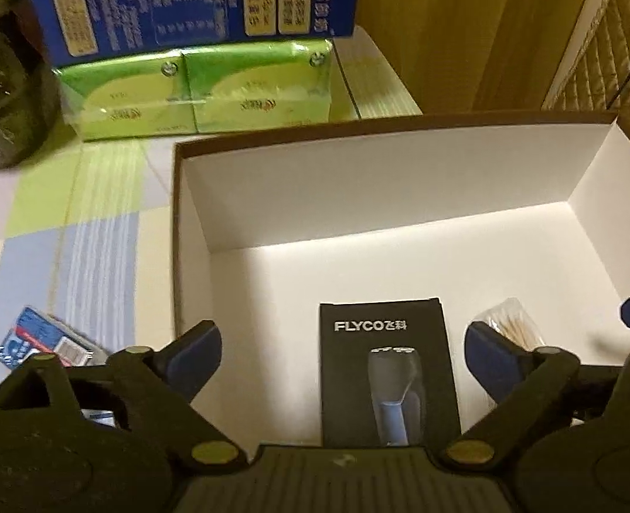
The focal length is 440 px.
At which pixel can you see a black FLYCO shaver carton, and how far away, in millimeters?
(388, 370), 242 millimeters

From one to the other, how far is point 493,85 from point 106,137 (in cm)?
65.2

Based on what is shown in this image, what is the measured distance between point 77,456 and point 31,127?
1.387 ft

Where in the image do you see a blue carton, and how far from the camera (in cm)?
[194,0], 29.4 cm

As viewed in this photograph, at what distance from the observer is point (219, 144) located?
9.60 inches

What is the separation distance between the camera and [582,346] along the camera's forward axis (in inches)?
11.56

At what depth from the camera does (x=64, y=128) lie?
407mm

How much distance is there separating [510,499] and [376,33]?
625mm

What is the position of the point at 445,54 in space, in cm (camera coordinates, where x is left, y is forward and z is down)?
(-20.4, 63.0, -32.0)

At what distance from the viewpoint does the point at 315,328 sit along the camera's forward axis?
30.2 cm

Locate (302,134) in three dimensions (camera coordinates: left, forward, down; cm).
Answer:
(0.8, 25.1, -7.1)

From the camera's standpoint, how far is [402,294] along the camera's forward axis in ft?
1.043

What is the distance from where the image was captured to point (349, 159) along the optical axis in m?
0.273

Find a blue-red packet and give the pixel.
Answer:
(41, 347)

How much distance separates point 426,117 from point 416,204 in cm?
8.3

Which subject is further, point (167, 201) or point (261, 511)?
point (167, 201)

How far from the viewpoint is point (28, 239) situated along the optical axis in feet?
1.092

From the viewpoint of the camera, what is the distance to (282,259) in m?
0.330

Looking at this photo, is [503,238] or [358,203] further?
[503,238]

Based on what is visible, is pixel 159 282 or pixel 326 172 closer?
pixel 326 172
